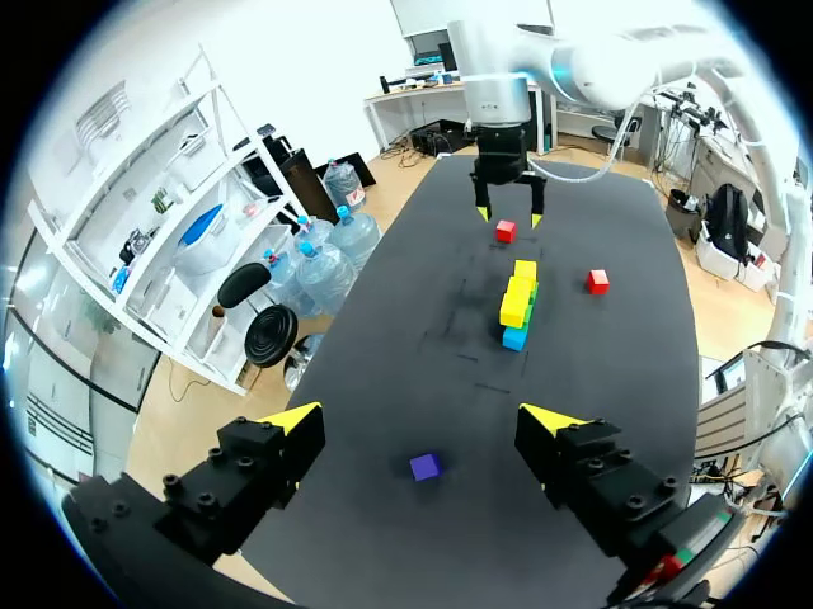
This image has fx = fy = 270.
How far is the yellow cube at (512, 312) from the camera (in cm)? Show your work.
Actual size ~ 4.2 cm
Edges: (509, 327), (517, 295)
Size in the image = sqrt((517 - 509)**2 + (327 - 295)**2) = 33 px
Distance from the camera = focal length * actual size / size in the image = 270 * 4.2 / 33 = 34.4 cm
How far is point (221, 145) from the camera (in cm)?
112.3
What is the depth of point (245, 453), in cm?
6.0
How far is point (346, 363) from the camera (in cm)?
43.5
